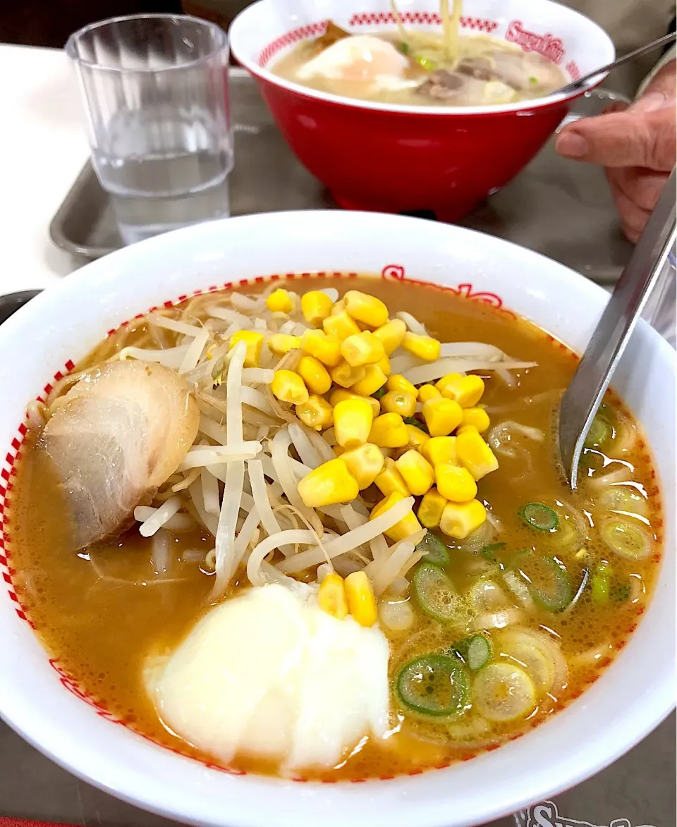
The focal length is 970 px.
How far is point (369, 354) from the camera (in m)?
0.302
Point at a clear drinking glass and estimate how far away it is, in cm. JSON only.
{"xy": [156, 118], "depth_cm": 43.5}
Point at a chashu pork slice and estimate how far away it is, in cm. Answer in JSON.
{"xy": [118, 443], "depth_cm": 29.4}
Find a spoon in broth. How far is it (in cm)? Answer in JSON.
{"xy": [615, 330], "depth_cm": 31.2}
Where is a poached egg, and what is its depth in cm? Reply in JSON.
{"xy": [276, 682], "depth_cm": 26.0}
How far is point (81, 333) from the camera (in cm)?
32.6
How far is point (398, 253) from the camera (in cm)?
36.4
